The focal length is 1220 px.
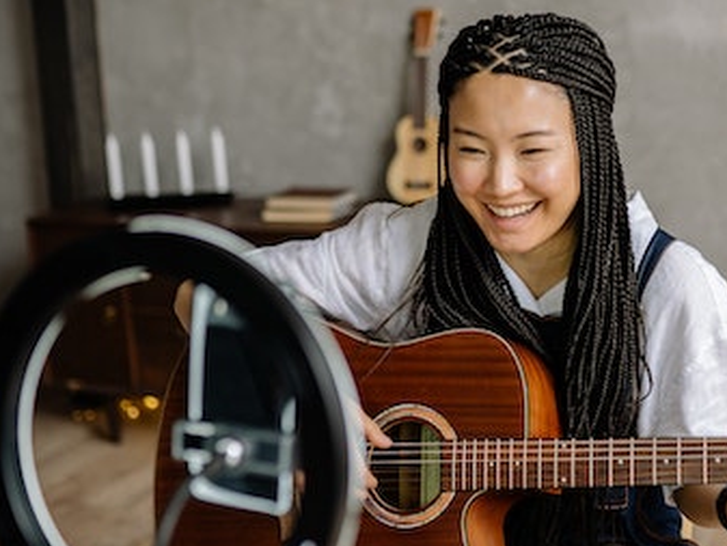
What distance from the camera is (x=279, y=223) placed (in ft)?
9.44

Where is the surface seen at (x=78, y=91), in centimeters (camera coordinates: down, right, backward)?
(-49, -76, -334)

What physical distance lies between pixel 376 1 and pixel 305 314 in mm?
2401

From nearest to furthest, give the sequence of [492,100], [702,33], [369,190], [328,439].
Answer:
[328,439], [492,100], [702,33], [369,190]

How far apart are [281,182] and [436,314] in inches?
70.8

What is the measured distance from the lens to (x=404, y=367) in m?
1.37

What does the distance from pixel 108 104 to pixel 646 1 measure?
5.01 feet

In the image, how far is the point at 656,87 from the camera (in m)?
2.71

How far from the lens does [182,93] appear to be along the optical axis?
10.8 ft

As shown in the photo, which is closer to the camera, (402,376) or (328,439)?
(328,439)

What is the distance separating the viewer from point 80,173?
3387 mm

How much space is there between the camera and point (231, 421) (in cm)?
72

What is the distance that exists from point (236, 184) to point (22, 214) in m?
0.76

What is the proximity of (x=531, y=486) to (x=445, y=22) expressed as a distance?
1818 mm

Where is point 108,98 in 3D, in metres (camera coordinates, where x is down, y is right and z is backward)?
(-0.48, -0.69, -3.41)

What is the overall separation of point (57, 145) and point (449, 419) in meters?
2.32

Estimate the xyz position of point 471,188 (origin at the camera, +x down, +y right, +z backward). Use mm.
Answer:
(-94, 121, -1352)

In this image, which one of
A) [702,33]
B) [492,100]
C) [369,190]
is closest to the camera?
[492,100]

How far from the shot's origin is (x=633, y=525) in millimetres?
1426

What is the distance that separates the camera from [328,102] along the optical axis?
3114 mm

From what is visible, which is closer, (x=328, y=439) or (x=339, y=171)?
(x=328, y=439)

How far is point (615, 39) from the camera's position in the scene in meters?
2.72
